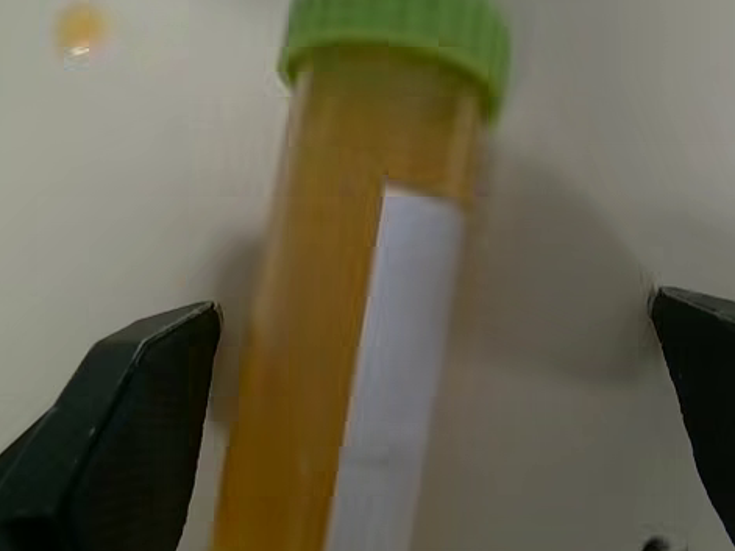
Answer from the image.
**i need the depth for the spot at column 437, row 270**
approximately 83 millimetres

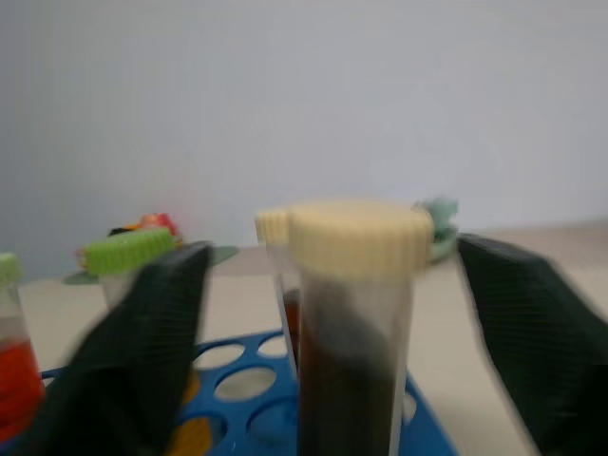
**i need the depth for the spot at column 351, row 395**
approximately 86 millimetres

